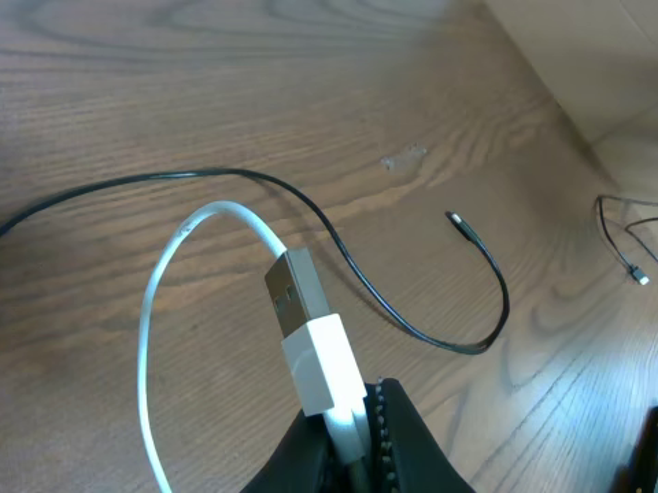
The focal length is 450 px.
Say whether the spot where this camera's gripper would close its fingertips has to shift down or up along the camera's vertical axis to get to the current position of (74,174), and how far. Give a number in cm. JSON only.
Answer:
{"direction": "up", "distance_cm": 8.2}

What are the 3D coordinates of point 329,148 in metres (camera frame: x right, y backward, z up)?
(0.001, -0.446, 0.098)

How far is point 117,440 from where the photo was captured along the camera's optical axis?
25.6 centimetres

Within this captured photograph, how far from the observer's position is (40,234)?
28.3cm

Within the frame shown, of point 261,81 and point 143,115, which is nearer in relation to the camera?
point 143,115

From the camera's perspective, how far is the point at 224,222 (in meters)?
0.350

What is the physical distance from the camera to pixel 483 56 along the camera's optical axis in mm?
731

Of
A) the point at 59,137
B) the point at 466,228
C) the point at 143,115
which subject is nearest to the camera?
the point at 59,137

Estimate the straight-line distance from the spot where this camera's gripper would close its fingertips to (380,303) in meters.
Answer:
0.298

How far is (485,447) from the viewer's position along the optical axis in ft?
1.247

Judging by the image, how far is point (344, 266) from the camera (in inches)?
15.34

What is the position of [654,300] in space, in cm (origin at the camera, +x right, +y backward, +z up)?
(51.7, -66.8, -8.6)

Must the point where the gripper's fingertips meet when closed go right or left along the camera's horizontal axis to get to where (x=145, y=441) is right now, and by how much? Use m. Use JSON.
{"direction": "left", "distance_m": 0.110}

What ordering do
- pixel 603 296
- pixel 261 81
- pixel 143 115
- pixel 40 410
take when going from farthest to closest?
pixel 603 296 > pixel 261 81 > pixel 143 115 > pixel 40 410

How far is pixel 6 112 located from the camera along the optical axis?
306 millimetres

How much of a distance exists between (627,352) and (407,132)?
412 mm

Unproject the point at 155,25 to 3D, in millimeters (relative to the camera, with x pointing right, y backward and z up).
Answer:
(-153, -403, 196)

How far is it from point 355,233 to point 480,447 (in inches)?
8.59

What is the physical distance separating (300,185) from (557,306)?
35.1cm

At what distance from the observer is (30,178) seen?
0.295 metres

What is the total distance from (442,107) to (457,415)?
397 millimetres

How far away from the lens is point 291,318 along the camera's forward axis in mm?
86

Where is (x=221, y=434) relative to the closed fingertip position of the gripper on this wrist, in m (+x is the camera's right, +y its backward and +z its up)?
(-0.073, -0.188, -0.084)

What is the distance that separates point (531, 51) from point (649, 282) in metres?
0.473

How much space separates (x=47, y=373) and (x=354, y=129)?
34.8 cm

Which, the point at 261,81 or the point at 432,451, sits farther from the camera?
the point at 261,81

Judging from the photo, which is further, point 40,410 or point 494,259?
point 494,259
